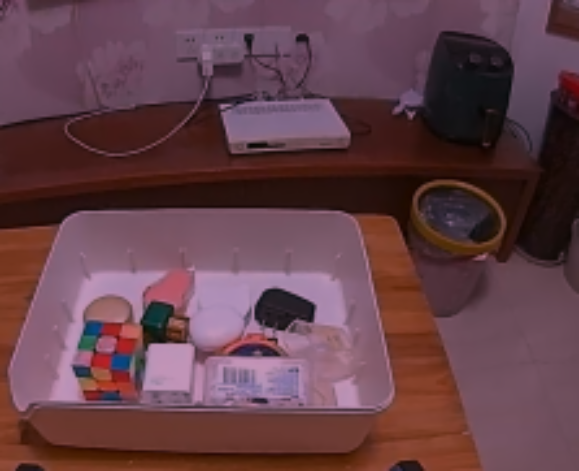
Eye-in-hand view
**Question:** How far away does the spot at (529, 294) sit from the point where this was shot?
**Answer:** 155 cm, roughly.

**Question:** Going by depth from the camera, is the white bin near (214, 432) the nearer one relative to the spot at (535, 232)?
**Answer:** Yes

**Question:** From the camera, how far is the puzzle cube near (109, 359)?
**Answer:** About 43 cm from the camera.

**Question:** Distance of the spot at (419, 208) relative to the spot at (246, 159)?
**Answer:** Approximately 46 cm.

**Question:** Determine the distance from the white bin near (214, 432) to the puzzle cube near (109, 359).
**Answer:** Estimated: 12 cm.

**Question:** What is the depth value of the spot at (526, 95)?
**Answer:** The camera is 160 cm from the spot at (526, 95).

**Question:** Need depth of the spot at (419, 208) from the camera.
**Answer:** 136 cm, roughly.

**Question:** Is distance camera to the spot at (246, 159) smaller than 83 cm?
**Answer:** No

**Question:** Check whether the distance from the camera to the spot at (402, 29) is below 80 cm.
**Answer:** No

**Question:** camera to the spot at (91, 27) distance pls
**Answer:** That's 136 cm.

